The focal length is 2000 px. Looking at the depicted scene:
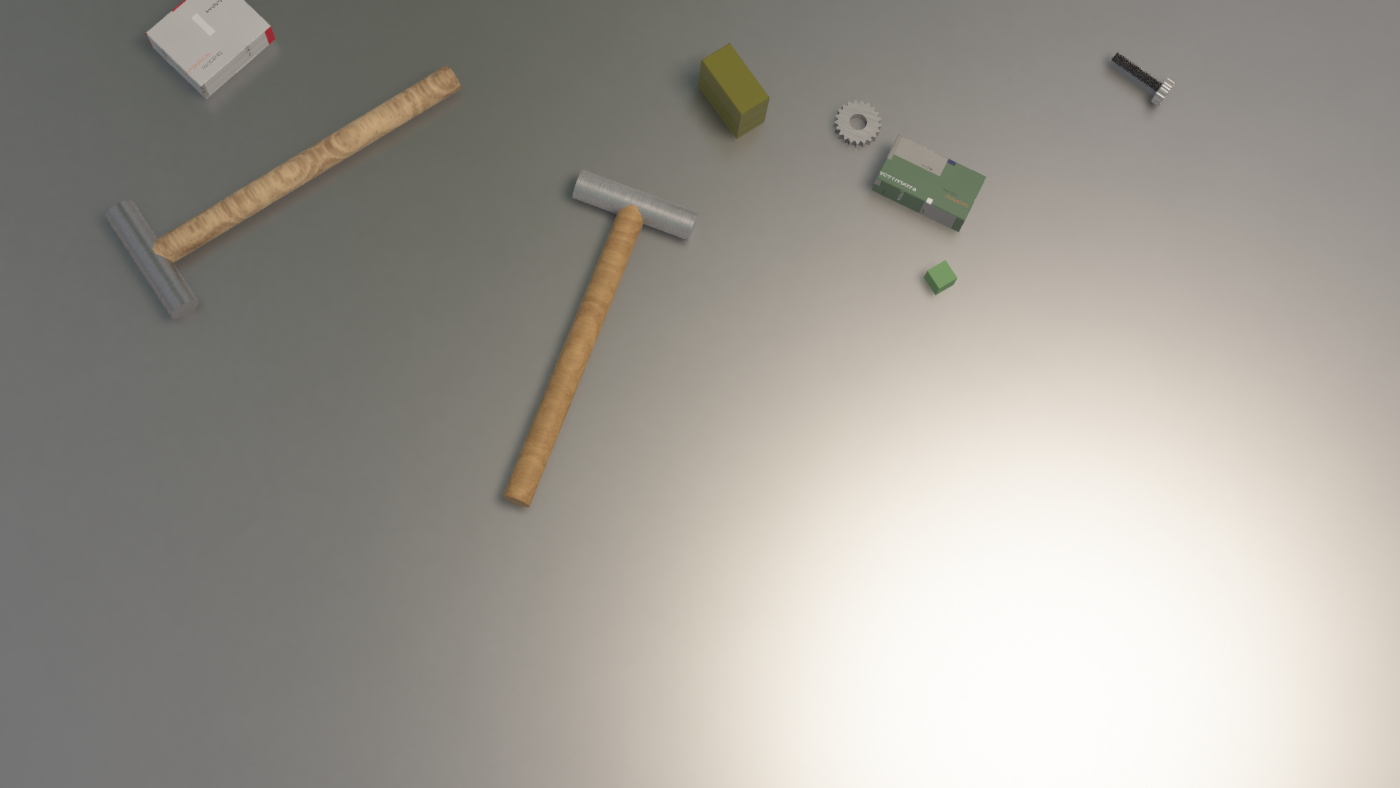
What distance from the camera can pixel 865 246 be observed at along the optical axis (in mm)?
1797

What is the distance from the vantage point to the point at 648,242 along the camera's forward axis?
178.7 cm

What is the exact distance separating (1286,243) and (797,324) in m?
0.46

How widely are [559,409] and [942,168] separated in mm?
405

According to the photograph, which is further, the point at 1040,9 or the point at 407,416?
the point at 1040,9

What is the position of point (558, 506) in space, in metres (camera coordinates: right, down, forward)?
(-0.122, 0.097, 1.721)

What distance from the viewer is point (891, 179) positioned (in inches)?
70.12

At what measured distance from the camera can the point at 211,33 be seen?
178.4 centimetres

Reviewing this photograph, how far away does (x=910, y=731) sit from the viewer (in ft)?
5.54

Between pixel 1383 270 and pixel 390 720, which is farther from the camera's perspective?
pixel 1383 270

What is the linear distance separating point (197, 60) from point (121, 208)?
5.93 inches

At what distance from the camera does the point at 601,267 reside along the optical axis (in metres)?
1.75

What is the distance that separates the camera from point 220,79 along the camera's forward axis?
70.52 inches

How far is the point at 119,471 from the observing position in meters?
1.71

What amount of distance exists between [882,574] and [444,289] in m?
0.46

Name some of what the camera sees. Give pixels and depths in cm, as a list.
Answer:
- hammer [263,192]: 175.4 cm

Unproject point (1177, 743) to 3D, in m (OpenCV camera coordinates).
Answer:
(0.405, 0.296, 1.697)
